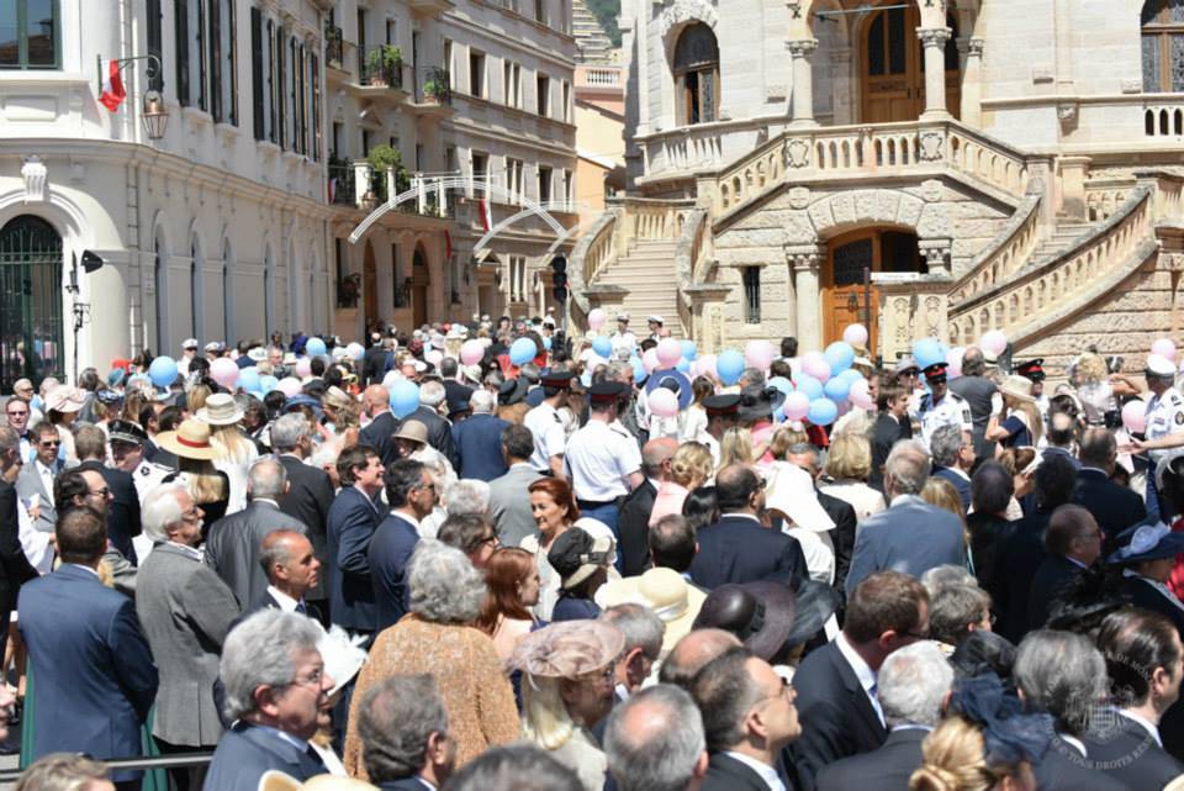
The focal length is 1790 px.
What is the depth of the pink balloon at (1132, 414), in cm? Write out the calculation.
Endpoints: (1134, 399), (1134, 433)
True size ≈ 26.5 cm
Size in pixels = 433 − 399 = 34 px
Distance = focal length × true size / size in pixels = 1790 × 26.5 / 34 = 1395.1 cm
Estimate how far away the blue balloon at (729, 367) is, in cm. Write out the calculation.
Endpoints: (730, 349), (730, 385)
True size ≈ 32.7 cm
Size in pixels = 385 − 349 = 36 px
Distance = focal length × true size / size in pixels = 1790 × 32.7 / 36 = 1625.9 cm
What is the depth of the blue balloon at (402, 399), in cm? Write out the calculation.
Endpoints: (403, 378), (403, 419)
True size ≈ 32.3 cm
Size in pixels = 419 − 378 = 41 px
Distance = focal length × true size / size in pixels = 1790 × 32.3 / 41 = 1410.2 cm
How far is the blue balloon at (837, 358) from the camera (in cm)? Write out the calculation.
Endpoints: (833, 342), (845, 370)
True size ≈ 28.2 cm
Size in pixels = √((845 − 833)² + (370 − 342)²) = 30 px
Distance = focal length × true size / size in pixels = 1790 × 28.2 / 30 = 1682.6 cm
